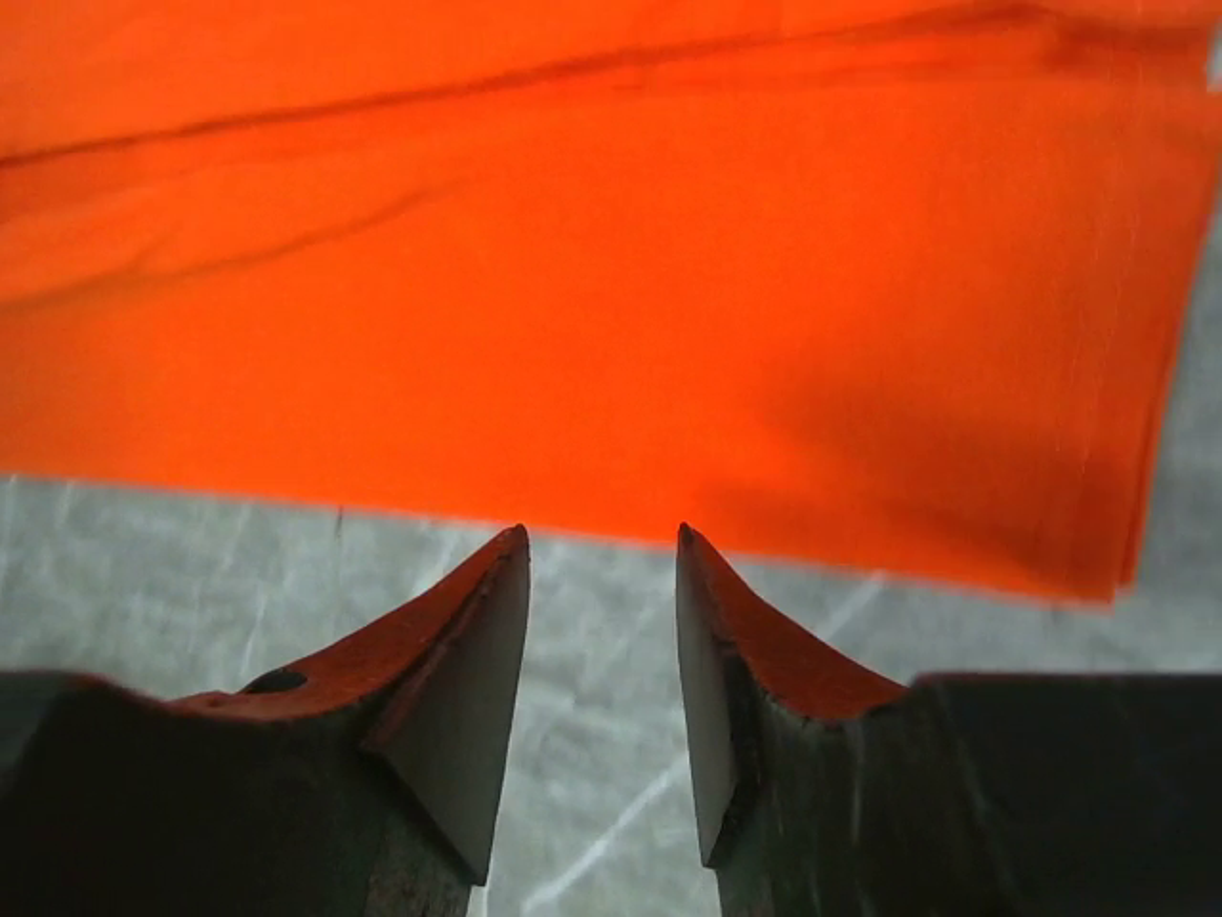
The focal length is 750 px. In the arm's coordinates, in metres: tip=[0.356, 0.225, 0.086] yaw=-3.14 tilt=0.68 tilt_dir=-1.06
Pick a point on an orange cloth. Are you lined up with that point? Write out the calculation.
Orange cloth: pixel (808, 277)
Where the gripper would land if lowered straight down: (695, 456)
Gap right in the picture ≈ 0.028 m
Gap up in the picture ≈ 0.049 m
Picture right, in the arm's axes = (cos(yaw), sin(yaw)) = (cos(-3.14), sin(-3.14)) = (-1.000, -0.002)
Picture up, in the arm's axes = (-sin(yaw), cos(yaw)) = (0.002, -1.000)
Move = gap right × picture right + gap up × picture up = 0.028 × (-1.000, -0.002) + 0.049 × (0.002, -1.000) = (-0.028, -0.049) m
Goal = tip + move = (0.356, 0.225) + (-0.028, -0.049) = (0.328, 0.176) m
Length of the move = √((-0.028)² + (-0.049)²) = 0.056 m
Lined up (within 0.02 m)? 0.056 ≥ 0.02, so no
